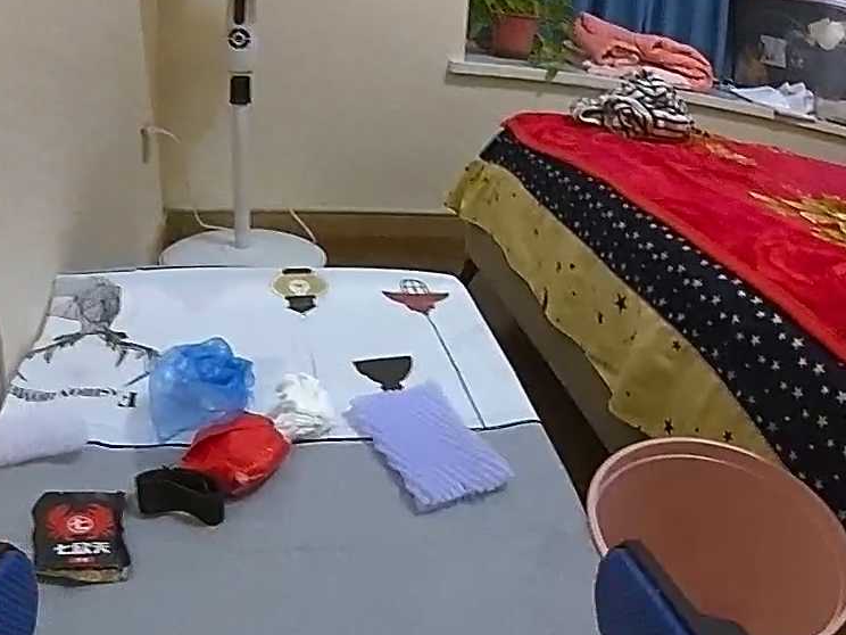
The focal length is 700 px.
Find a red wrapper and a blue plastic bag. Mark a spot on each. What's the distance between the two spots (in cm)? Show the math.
Red wrapper: at (239, 451), depth ≈ 50.8 cm
Blue plastic bag: at (201, 384), depth ≈ 53.2 cm
Difference across the image ≈ 5.7 cm
Depth difference = 53.2 - 50.8 = 2.4 cm
Distance = √(difference across the image² + depth difference²) = √(5.7² + 2.4²) = 6.2 cm
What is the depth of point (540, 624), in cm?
39.7
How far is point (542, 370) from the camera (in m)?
1.304
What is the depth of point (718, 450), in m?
0.566
